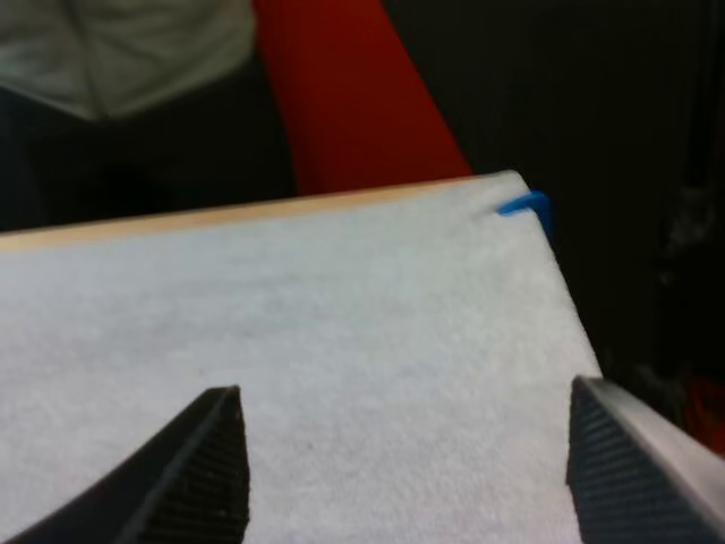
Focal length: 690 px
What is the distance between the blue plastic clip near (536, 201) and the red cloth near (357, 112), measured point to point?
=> approx. 32.4 cm
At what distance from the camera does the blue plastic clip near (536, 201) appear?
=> approx. 73.3 cm
